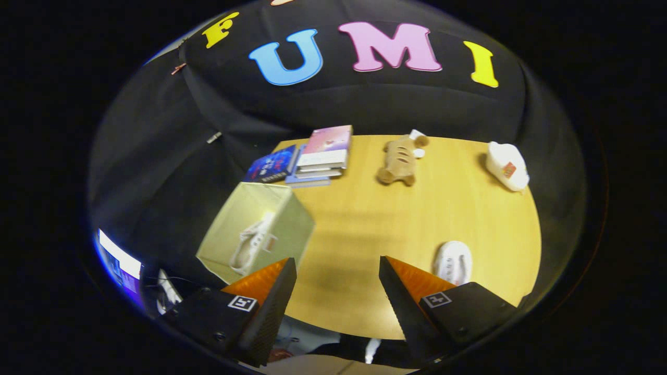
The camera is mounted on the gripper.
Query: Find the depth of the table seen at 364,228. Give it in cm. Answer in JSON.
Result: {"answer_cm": 43.6}
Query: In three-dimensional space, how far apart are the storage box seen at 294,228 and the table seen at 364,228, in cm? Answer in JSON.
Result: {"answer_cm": 18.0}
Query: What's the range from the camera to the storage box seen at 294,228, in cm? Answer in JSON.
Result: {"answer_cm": 38.6}
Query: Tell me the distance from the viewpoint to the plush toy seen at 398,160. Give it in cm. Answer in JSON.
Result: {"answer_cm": 47.5}
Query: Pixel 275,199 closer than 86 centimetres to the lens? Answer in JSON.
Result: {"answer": true}
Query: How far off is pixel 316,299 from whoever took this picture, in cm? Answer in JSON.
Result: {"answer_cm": 34.1}
